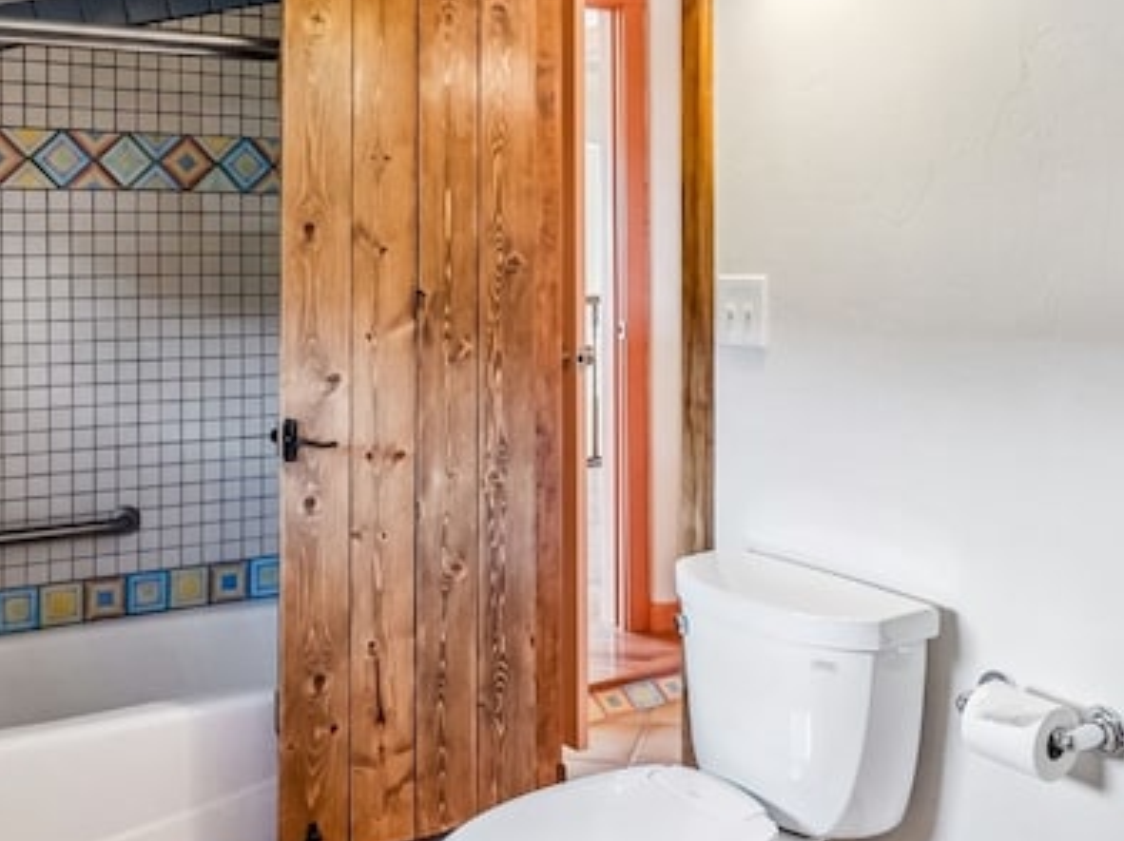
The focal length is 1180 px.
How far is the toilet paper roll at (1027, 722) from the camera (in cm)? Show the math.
Edge pixels: (959, 709), (1078, 755)
Physical size: about 16.1 cm
Apparent size = sqrt((1078 - 959)^2 + (755 - 709)^2) = 128 px
Depth = focal length * physical size / apparent size = 1180 * 16.1 / 128 = 148.4 cm
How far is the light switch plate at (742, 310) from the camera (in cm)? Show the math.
Edge pixels: (742, 273), (742, 348)
Physical size: about 13.2 cm
Apparent size = 348 - 273 = 75 px
Depth = focal length * physical size / apparent size = 1180 * 13.2 / 75 = 207.7 cm
